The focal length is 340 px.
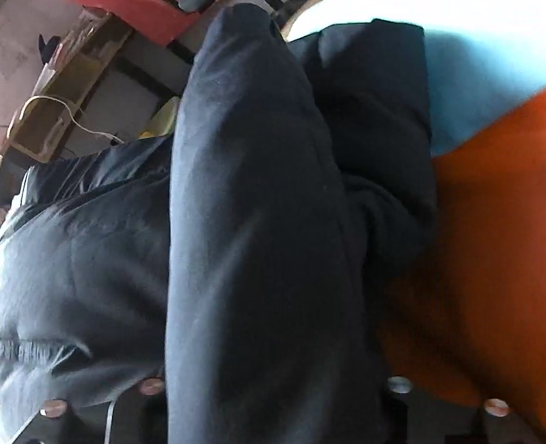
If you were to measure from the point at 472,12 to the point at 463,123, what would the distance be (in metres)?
0.08

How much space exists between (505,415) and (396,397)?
0.03 meters

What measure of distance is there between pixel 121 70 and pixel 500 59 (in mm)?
1884

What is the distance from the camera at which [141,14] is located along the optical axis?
1265 mm

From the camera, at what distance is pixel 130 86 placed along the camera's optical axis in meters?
1.62

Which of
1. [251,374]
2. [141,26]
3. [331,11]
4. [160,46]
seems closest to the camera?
[251,374]

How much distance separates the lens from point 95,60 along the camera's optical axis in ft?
3.48

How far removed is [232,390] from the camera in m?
0.06

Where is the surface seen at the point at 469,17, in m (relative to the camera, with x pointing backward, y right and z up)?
(-0.147, 0.115, 0.122)

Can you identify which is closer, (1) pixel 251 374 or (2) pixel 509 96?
(1) pixel 251 374

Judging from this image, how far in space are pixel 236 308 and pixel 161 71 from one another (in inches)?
75.47

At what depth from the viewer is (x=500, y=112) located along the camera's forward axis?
0.13m

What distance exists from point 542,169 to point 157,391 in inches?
6.21

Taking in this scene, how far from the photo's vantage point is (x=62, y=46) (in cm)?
106.7

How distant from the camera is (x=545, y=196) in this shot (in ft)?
0.32

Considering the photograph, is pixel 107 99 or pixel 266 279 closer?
pixel 266 279

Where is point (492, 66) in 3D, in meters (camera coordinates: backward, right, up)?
(-0.136, 0.116, 0.083)

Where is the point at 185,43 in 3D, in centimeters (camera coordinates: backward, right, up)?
(-152.7, -44.7, 92.1)

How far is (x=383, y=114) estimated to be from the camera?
0.13m

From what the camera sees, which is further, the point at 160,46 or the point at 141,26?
the point at 160,46

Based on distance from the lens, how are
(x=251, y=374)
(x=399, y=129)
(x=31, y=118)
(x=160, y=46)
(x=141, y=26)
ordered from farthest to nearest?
(x=160, y=46) → (x=141, y=26) → (x=31, y=118) → (x=399, y=129) → (x=251, y=374)

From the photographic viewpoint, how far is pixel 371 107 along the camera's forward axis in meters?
0.13
